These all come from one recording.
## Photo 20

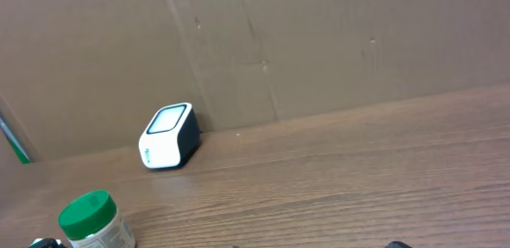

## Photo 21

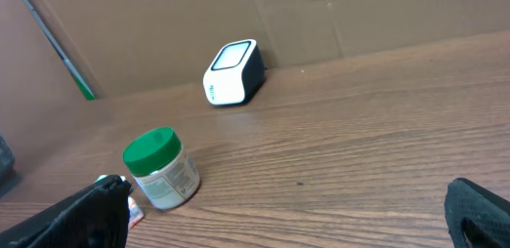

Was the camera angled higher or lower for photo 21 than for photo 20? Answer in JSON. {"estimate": "lower"}
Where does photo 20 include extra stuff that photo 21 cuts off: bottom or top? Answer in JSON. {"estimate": "top"}
